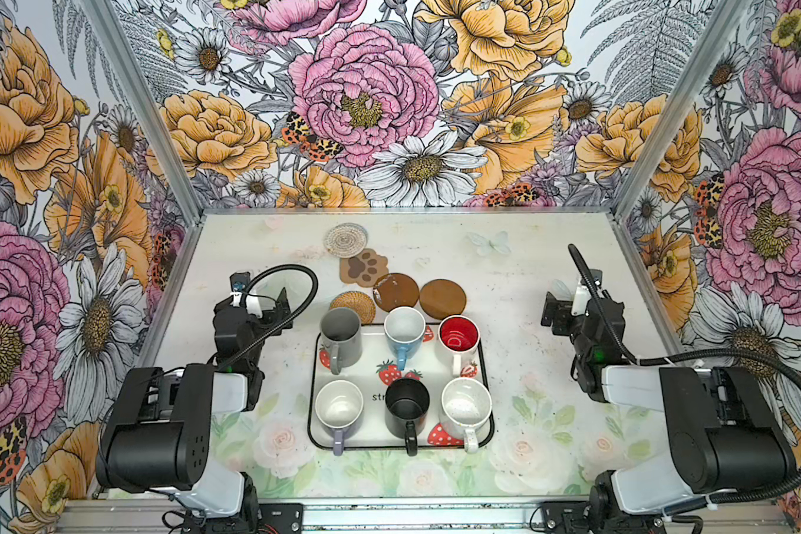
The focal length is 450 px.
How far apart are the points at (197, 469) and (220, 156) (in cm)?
86.5
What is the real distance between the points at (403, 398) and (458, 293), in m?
0.296
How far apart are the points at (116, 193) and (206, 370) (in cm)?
61.3
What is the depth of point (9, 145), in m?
0.668
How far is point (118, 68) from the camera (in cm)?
92.9
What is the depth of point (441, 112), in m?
1.058
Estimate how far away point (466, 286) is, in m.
1.086
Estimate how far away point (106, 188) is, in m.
0.904
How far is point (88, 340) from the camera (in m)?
0.841
